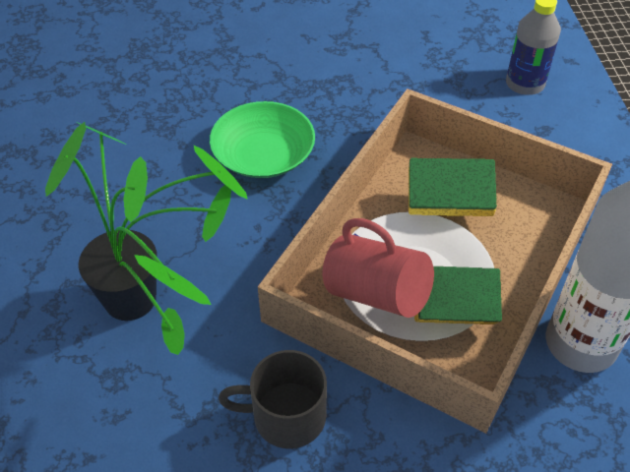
1. distance from the sponge @ (452,187) to the mug @ (378,271)?
Roughly 227 mm
2. distance camera the mug @ (378,271)
Roughly 909 mm
3. Say which is nearer to the lens: point (345,282) or the bottle @ (534,49).
Point (345,282)
4. Find which of the sponge @ (452,187) and point (467,21) lies farther from the camera.
Point (467,21)
5. From where the camera sits, does point (472,106) lie nearer than point (458,199)? Reply YES or NO.
NO
6. Depth estimate for point (583,272), please.
Roughly 870 mm
7. Point (267,121) is less than 600 mm from camera, true? Reply YES or NO.
NO
8. Estimate how far from the lens point (460,159) is.
Roughly 1095 mm
